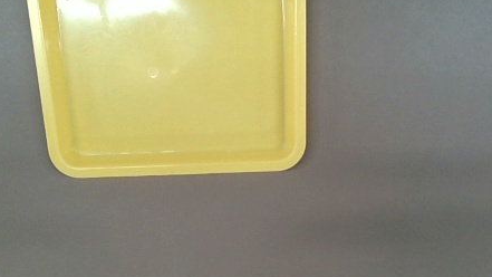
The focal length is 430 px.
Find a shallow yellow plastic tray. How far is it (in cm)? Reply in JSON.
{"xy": [170, 58], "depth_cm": 55.8}
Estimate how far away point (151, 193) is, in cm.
59.9
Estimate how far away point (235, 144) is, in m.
0.586
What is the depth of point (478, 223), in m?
0.615
